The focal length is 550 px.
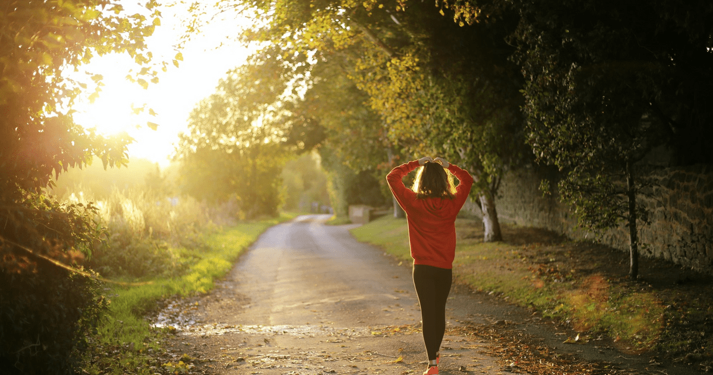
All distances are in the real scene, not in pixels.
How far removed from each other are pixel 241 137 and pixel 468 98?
97.1 ft

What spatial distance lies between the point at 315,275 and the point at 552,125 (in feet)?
23.6

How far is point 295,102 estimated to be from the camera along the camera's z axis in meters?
32.2

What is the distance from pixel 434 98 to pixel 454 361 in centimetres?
963

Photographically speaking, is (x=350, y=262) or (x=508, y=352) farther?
(x=350, y=262)

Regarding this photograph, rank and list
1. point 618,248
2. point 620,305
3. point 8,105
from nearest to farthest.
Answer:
point 8,105 < point 620,305 < point 618,248

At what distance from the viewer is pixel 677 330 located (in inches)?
267

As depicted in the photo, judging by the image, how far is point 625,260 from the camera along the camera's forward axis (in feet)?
36.9

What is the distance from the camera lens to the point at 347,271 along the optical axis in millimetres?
14875

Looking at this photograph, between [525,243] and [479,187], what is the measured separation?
207 centimetres

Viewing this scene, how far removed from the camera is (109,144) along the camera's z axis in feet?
17.1

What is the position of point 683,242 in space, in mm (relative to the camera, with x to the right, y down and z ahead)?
(5812, 977, 9734)

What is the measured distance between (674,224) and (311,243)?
54.8 ft

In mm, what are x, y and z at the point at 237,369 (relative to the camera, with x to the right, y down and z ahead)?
(-1343, 2053, 6176)

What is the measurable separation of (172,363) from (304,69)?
1139 centimetres

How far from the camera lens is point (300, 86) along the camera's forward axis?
18188mm

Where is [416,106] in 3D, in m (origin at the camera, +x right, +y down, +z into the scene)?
(1.72, -2.30, 15.63)

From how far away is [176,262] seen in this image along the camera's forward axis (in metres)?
14.2

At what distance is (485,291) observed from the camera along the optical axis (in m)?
11.1

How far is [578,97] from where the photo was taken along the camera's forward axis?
873cm

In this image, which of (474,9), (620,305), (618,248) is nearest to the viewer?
(620,305)

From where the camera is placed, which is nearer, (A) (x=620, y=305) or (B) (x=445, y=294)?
(B) (x=445, y=294)
